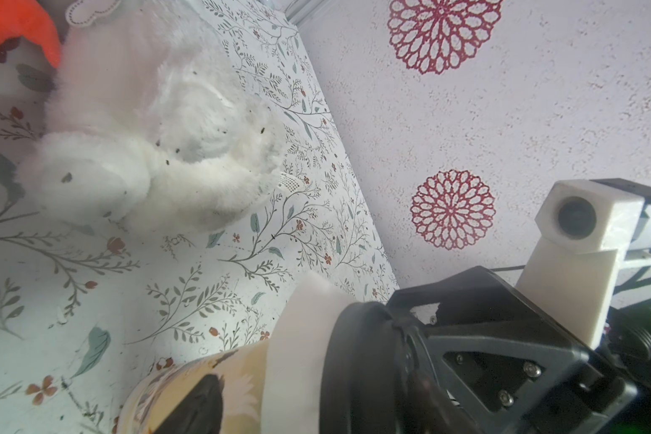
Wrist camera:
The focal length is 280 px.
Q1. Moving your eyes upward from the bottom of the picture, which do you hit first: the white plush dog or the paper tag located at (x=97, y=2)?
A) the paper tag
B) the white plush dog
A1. B

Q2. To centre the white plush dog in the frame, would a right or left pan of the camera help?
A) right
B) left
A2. B

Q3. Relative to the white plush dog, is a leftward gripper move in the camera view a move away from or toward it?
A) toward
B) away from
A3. A

